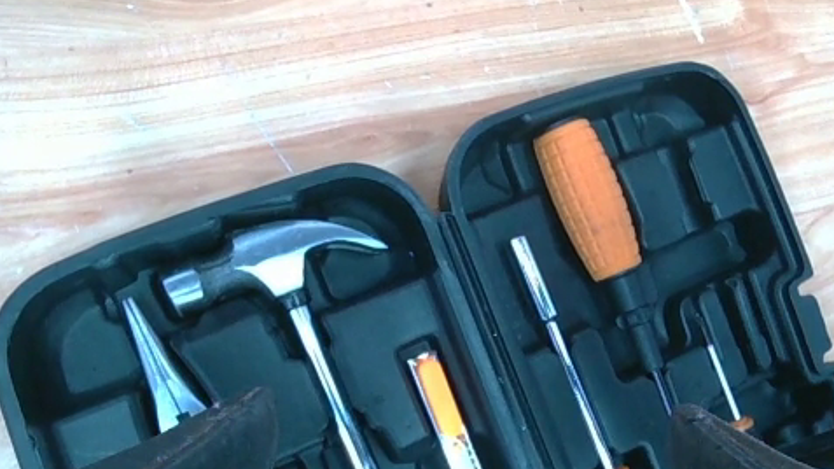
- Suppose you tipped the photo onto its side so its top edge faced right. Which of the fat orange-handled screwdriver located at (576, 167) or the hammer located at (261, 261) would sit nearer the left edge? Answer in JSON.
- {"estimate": "the hammer"}
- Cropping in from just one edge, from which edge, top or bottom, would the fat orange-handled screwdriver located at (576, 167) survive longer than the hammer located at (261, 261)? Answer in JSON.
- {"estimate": "bottom"}
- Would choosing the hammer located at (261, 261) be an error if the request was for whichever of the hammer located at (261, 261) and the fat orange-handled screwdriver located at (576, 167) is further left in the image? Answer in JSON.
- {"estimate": "no"}
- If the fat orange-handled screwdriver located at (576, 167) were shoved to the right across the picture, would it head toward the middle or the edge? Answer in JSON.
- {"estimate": "the edge"}
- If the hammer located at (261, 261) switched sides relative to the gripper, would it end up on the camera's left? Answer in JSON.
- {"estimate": "no"}
